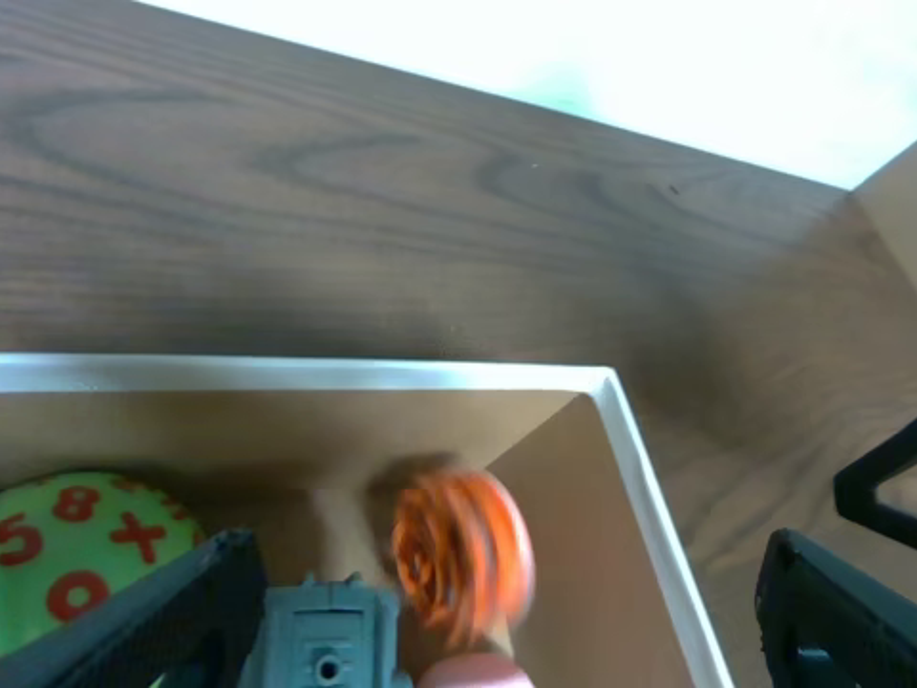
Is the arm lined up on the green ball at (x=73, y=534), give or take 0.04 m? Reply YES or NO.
NO
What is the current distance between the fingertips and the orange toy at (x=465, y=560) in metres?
0.112
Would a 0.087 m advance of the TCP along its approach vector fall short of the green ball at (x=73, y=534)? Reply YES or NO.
NO
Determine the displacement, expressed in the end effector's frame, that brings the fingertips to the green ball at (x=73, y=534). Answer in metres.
left by 0.097, down by 0.028 and forward by 0.036
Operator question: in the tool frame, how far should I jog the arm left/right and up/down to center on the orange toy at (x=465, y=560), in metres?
left by 0.011 and down by 0.079
